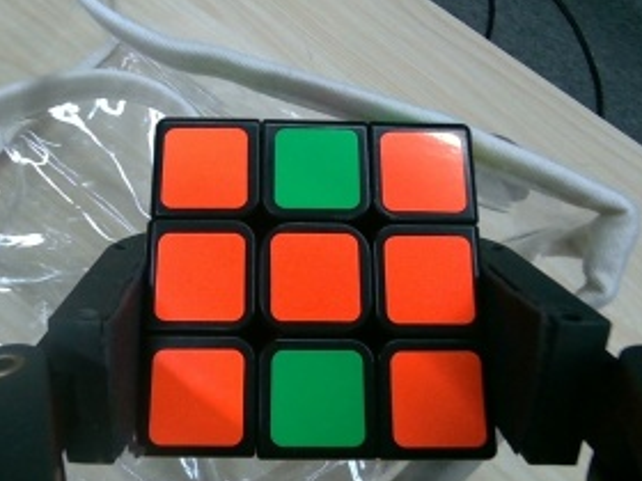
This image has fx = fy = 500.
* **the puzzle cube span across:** 5.4cm
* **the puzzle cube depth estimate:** 8.1cm
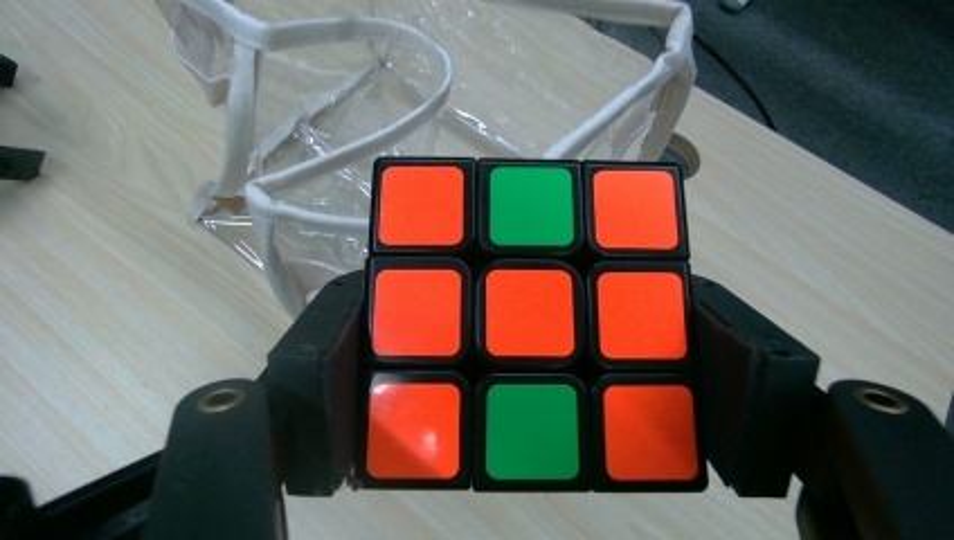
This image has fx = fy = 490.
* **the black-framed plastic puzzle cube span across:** 5.5cm
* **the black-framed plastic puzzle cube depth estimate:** 8.1cm
